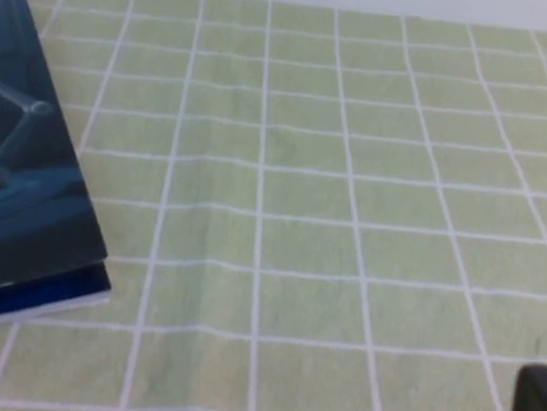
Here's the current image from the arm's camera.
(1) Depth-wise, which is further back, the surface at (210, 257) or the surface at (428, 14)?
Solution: surface at (428, 14)
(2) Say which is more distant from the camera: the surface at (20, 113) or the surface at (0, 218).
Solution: surface at (20, 113)
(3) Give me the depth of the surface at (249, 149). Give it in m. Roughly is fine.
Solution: 0.42
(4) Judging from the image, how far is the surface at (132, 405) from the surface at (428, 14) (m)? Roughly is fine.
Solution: 0.40
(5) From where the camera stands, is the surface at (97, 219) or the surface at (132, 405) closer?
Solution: surface at (132, 405)
